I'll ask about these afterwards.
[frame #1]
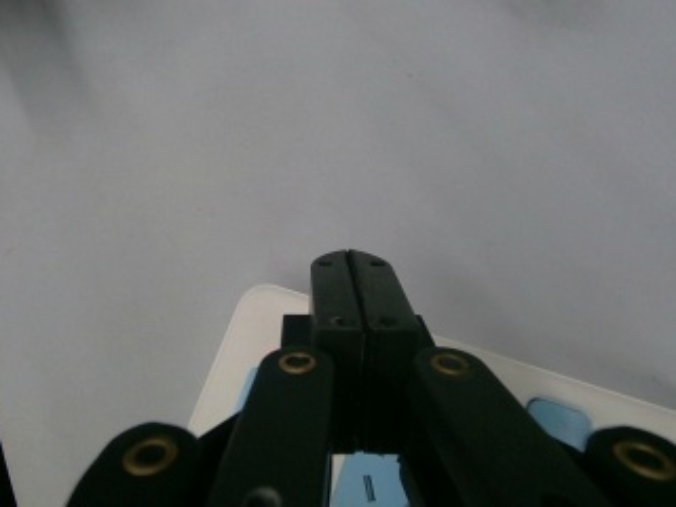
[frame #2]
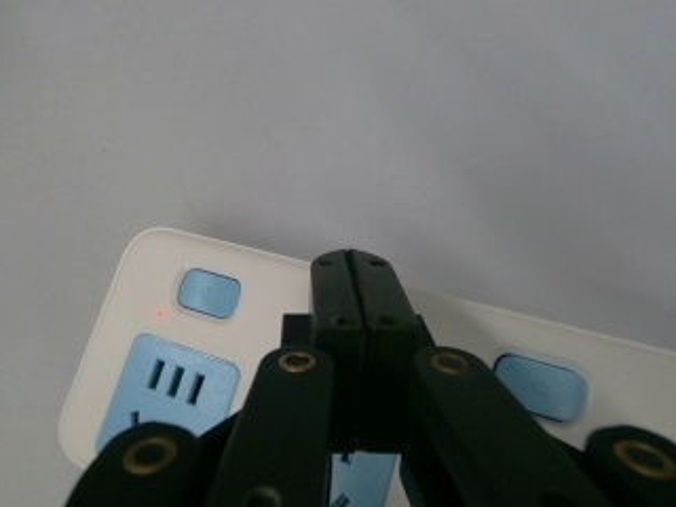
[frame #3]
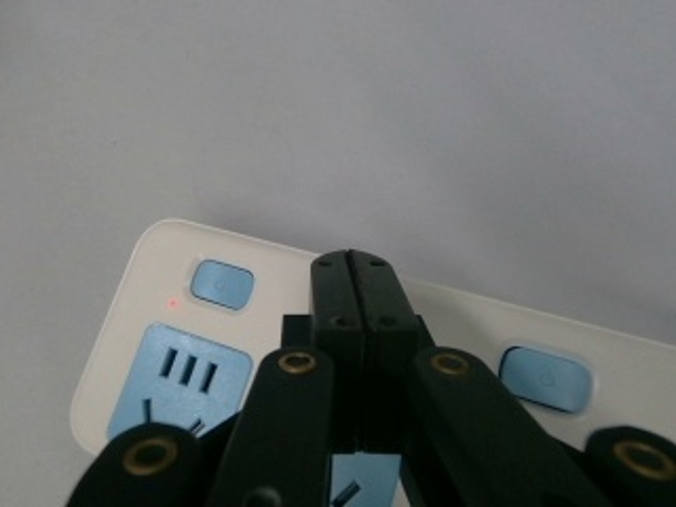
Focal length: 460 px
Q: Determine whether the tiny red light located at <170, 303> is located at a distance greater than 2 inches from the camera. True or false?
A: True.
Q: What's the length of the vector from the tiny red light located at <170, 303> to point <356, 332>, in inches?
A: About 2.9 inches.
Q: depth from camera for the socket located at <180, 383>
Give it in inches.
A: About 4.7 inches.
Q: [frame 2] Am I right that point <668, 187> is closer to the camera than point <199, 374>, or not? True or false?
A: False.
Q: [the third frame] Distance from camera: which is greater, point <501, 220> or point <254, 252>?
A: Point <501, 220>.
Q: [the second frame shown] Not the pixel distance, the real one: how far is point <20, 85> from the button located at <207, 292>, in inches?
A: About 6.4 inches.
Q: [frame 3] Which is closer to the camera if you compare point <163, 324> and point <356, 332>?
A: Point <356, 332>.
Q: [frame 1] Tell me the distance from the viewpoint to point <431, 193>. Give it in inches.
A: About 8.4 inches.
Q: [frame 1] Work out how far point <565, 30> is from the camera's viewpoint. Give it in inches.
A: About 9.2 inches.
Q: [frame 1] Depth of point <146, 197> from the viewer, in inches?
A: About 9.1 inches.
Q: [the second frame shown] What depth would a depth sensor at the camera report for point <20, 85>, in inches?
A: About 7.9 inches.
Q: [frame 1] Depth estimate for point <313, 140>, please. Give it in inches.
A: About 9.1 inches.
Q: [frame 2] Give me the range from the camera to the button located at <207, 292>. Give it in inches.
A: About 4.9 inches.
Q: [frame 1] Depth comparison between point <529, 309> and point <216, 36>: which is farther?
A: Point <216, 36>.
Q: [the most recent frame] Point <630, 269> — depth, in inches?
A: About 5.5 inches.
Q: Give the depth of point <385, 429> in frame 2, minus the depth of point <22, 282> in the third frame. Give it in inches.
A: -3.7 inches.
